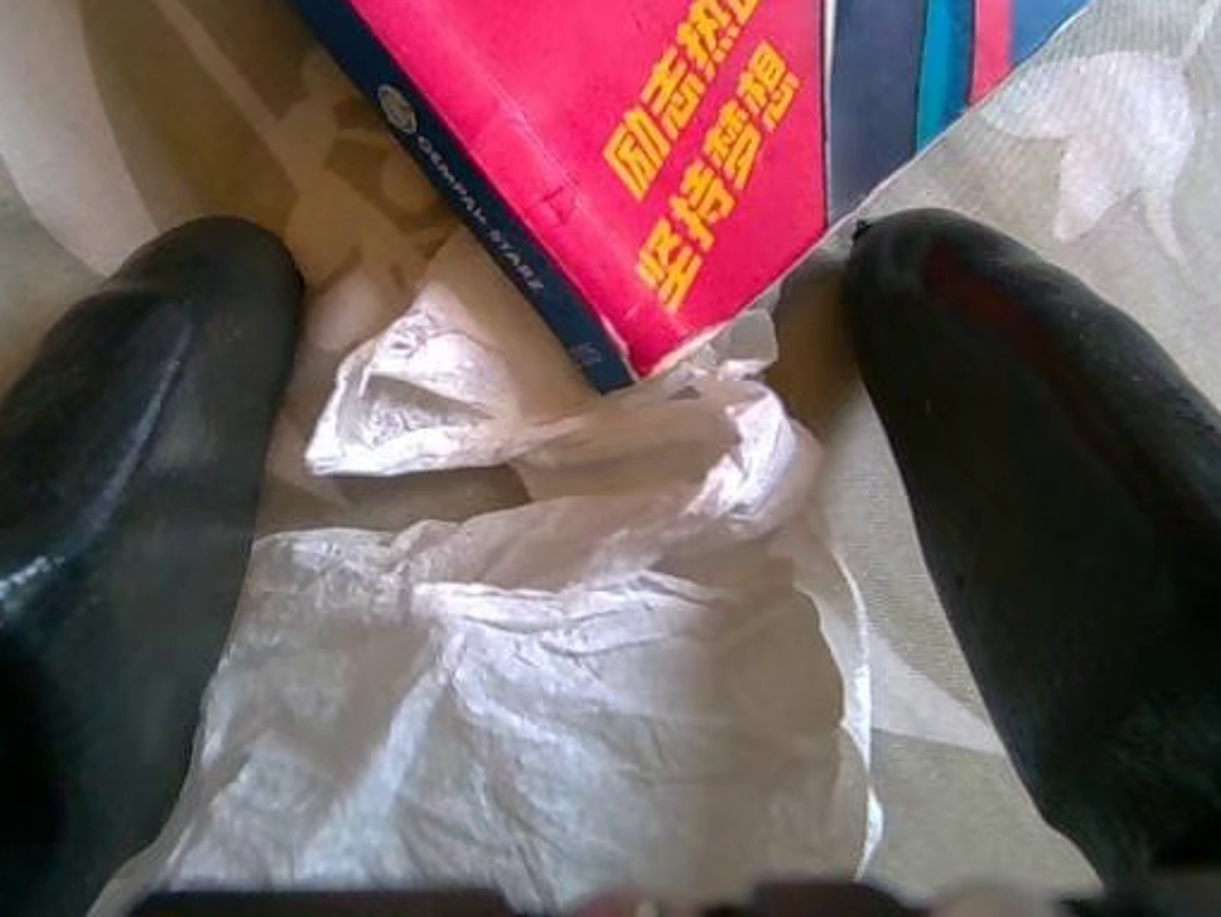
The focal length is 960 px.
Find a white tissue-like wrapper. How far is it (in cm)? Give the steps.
Pixel: (559, 700)
Edges: (255, 555), (852, 594)
Span in pixels = sqrt((852 - 255)^2 + (594 - 555)^2) = 598 px
True span ≈ 5.8 cm
Depth = focal length * true span / span in pixels = 960 * 5.8 / 598 = 9.3 cm
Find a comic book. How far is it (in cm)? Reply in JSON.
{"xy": [654, 8], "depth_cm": 8.5}
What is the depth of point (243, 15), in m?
0.10
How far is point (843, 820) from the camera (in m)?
0.09
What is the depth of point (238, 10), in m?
0.10
